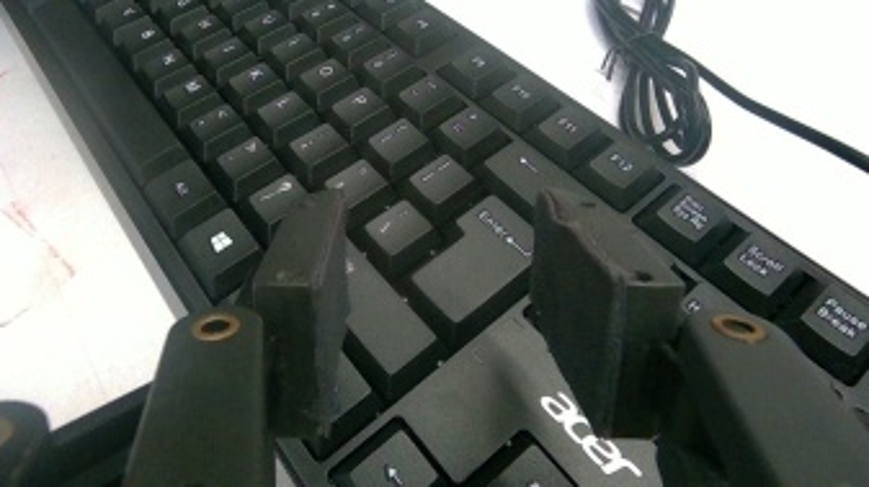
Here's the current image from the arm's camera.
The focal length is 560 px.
Tell me the width of the Enter key located at <470, 284> in the real world. Approximately 20 millimetres
Looking at this photo, is the acer logo located at <602, 452> or the keyboard located at <264, 81> farther from where the picture was taken? The keyboard
